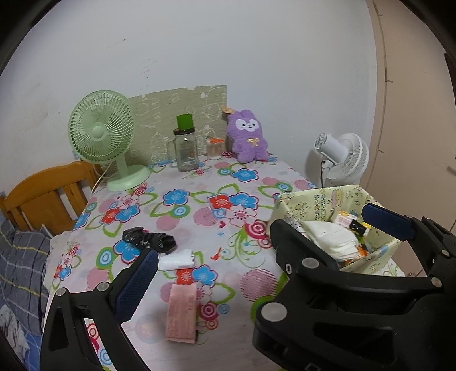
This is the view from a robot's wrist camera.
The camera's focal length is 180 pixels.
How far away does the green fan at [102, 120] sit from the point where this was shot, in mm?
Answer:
Roughly 333 mm.
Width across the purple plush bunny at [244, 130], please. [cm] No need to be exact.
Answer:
Roughly 12 cm.
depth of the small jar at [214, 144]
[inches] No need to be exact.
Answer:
Roughly 25 in.
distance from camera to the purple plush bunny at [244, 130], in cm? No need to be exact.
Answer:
Roughly 60 cm.
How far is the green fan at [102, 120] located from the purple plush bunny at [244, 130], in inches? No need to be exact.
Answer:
Roughly 19 in.
